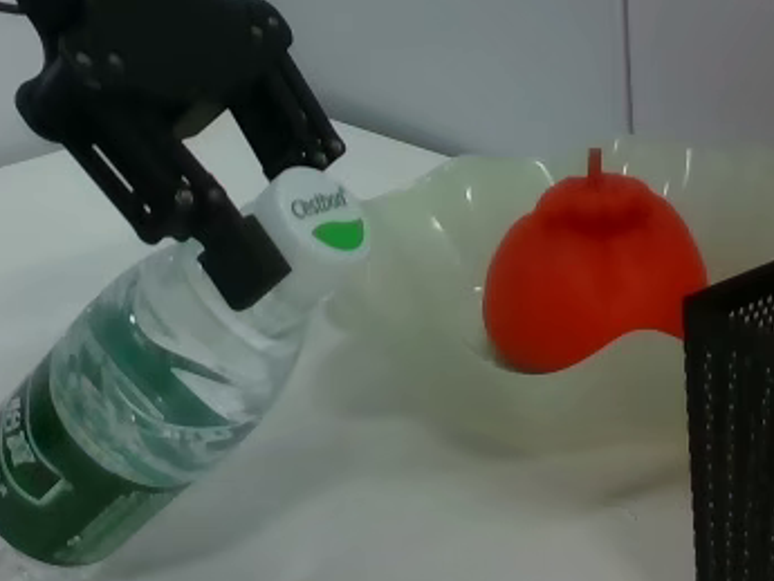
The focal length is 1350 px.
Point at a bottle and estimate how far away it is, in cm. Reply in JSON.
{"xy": [158, 380], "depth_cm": 37.5}
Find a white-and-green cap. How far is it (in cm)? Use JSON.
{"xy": [308, 211], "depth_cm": 36.4}
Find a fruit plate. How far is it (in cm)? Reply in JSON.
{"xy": [752, 205], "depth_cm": 56.3}
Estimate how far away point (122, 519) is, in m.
0.408
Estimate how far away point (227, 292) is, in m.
0.352
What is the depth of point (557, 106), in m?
0.716
